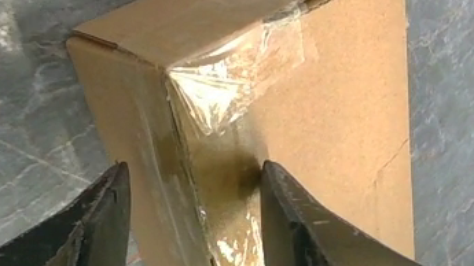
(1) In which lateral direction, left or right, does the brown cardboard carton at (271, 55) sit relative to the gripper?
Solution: Confirmed: right.
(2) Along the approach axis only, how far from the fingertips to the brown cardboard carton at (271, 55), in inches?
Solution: 0.6 in.
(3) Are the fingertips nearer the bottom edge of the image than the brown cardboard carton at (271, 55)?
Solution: Yes.
